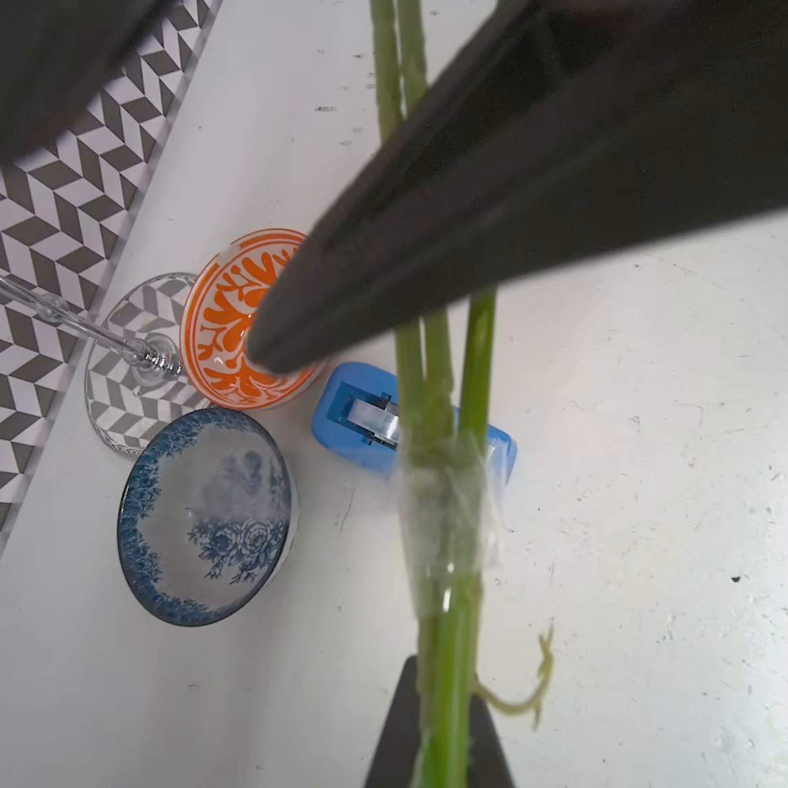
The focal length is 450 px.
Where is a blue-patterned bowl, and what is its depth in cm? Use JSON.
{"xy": [210, 493], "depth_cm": 30.8}
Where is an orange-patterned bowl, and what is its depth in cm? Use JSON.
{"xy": [237, 278], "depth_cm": 31.0}
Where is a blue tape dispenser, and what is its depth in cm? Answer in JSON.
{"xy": [357, 412], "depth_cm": 26.0}
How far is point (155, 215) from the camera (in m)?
0.41
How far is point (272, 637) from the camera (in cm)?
29.7
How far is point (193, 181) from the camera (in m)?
0.41
